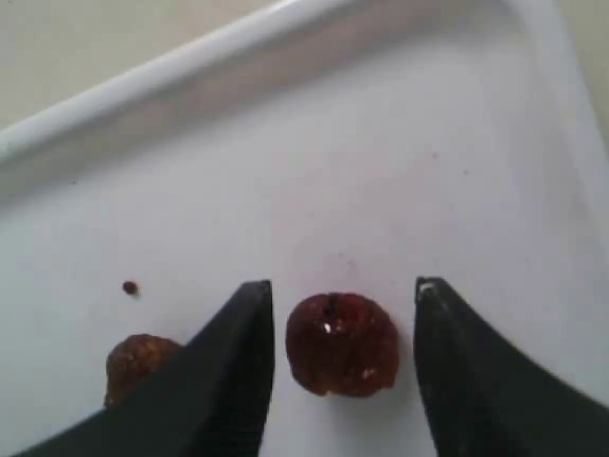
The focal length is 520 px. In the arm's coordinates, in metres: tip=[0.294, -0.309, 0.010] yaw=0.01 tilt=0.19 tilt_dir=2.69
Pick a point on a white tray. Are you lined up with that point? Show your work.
White tray: pixel (424, 139)
Spot straight below the gripper: (351, 294)
Offset right in the picture ≈ 0.016 m
Offset up in the picture ≈ 0.038 m
Picture right, in the arm's axes = (cos(yaw), sin(yaw)) = (cos(0.01), sin(0.01)) = (1.000, 0.010)
Picture up, in the arm's axes = (-sin(yaw), cos(yaw)) = (-0.010, 1.000)
Move = offset right × picture right + offset up × picture up = 0.016 × (1.000, 0.010) + 0.038 × (-0.010, 1.000) = (0.016, 0.038) m
New position = tip + move = (0.294, -0.309) + (0.016, 0.038) = (0.310, -0.271) m
Length of the move = √(0.016² + 0.038²) = 0.041 m
Lined up (within 0.02 m)? 0.041 ≥ 0.02, so no
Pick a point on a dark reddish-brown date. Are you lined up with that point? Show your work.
Dark reddish-brown date: pixel (342, 343)
Spot straight below the gripper: (351, 294)
Offset right in the picture ≈ -0.001 m
Offset up in the picture ≈ -0.009 m
Picture right, in the arm's axes = (cos(yaw), sin(yaw)) = (cos(0.01), sin(0.01)) = (1.000, 0.010)
Picture up, in the arm's axes = (-sin(yaw), cos(yaw)) = (-0.010, 1.000)
Move = offset right × picture right + offset up × picture up = -0.001 × (1.000, 0.010) + (-0.009) × (-0.010, 1.000) = (-0.001, -0.009) m
New position = tip + move = (0.294, -0.309) + (-0.001, -0.009) = (0.293, -0.318) m
Length of the move = √((-0.001)² + (-0.009)²) = 0.009 m
Lined up (within 0.02 m)? 0.009 < 0.02, so yes
